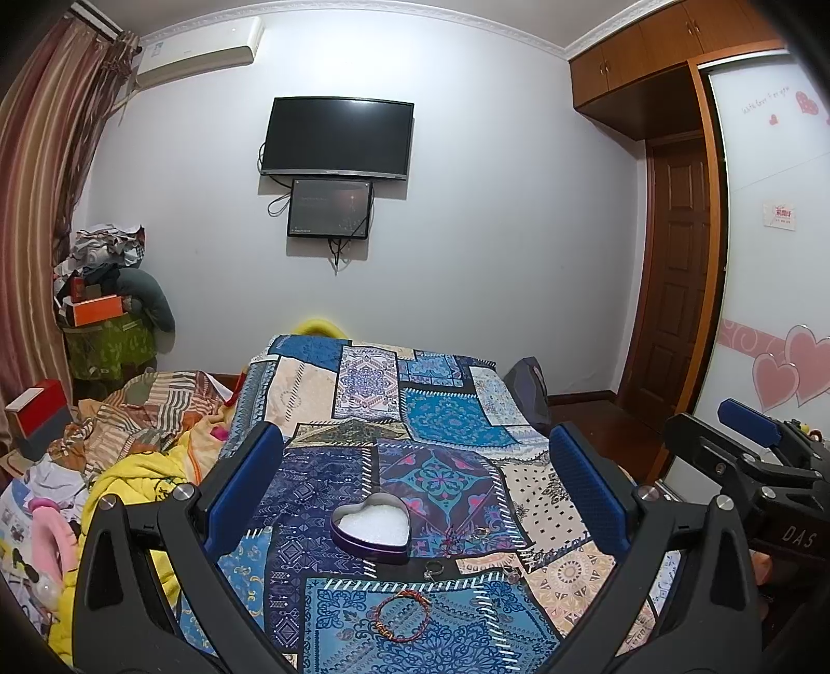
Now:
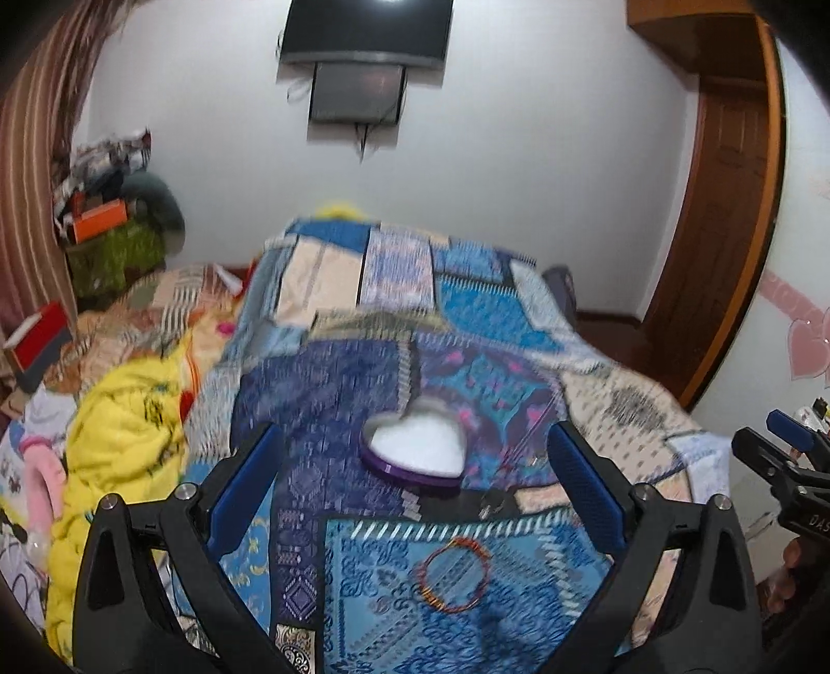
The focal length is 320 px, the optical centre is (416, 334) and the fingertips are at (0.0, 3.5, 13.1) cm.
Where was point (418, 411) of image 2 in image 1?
[375, 504]
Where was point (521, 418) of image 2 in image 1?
[463, 504]
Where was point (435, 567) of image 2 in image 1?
[387, 610]
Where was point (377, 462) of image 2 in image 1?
[344, 538]
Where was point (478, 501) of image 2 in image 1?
[423, 566]
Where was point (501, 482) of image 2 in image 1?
[444, 552]
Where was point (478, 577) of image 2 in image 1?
[420, 618]
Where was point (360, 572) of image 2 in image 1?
[331, 611]
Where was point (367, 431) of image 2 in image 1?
[336, 518]
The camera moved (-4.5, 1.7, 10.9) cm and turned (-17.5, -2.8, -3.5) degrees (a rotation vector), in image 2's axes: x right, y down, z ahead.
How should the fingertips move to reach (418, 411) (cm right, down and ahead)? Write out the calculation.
In image 1: (375, 504)
Lens distortion: too large to triangulate
Depth ≈ 31.7 cm
Right of the camera ≈ 0.2 cm
Down from the camera ≈ 7.9 cm
Offset = (right, down, depth) - fingertips = (0.2, 7.9, 31.7) - (0.0, 3.5, 13.1) = (0.2, 4.4, 18.6) cm
Is that point where the fingertips would close? no
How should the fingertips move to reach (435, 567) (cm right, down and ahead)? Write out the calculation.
In image 1: (387, 610)
Lens distortion: too large to triangulate
Depth ≈ 19.6 cm
Right of the camera ≈ 1.4 cm
Down from the camera ≈ 17.9 cm
Offset = (right, down, depth) - fingertips = (1.4, 17.9, 19.6) - (0.0, 3.5, 13.1) = (1.4, 14.4, 6.5) cm
Is that point where the fingertips would close? no
